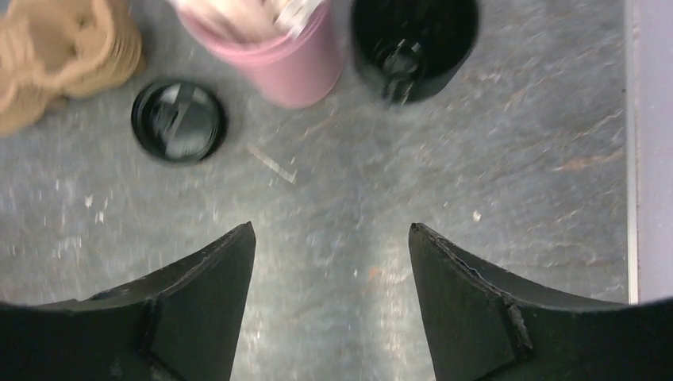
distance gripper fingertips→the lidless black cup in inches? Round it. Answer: roughly 9 inches
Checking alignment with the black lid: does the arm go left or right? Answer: left
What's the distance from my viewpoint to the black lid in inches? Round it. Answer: roughly 14 inches
